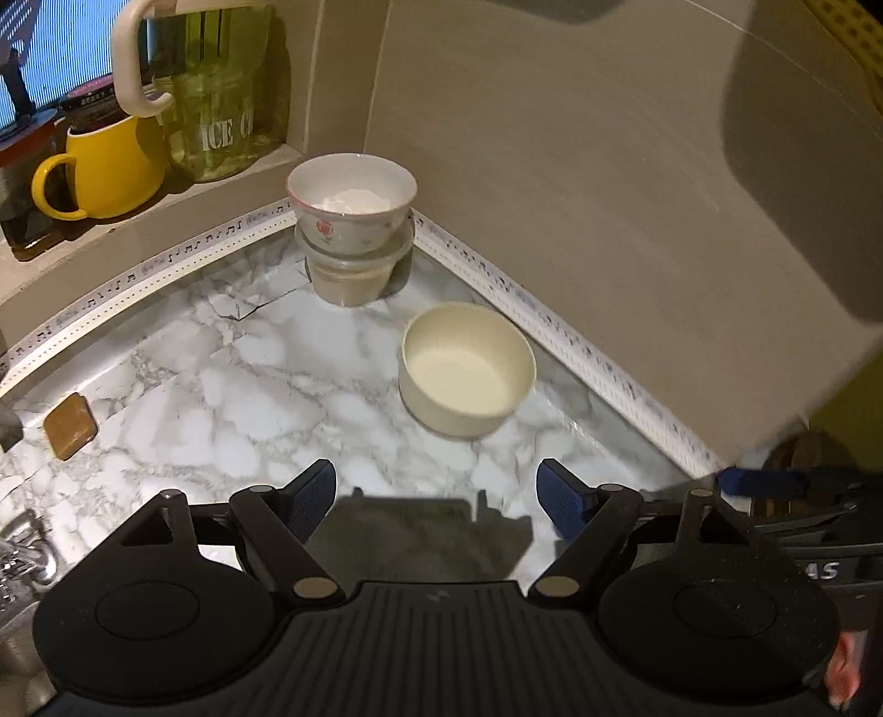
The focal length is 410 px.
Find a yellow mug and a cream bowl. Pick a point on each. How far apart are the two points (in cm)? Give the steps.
Yellow mug: at (113, 165), depth ≈ 21.1 cm
Cream bowl: at (465, 370), depth ≈ 39.2 cm
Gap across the image ≈ 31.1 cm
Depth gap = 39.2 - 21.1 = 18.1 cm
Total distance = √(gap across the image² + depth gap²) = √(31.1² + 18.1²) = 36.0 cm
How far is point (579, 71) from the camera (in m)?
0.222
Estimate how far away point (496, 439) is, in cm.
35.5
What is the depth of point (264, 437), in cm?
30.6
